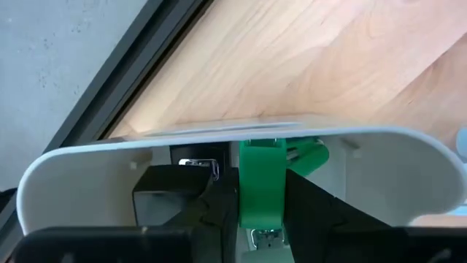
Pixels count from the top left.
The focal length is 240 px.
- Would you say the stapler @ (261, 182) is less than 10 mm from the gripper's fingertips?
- no
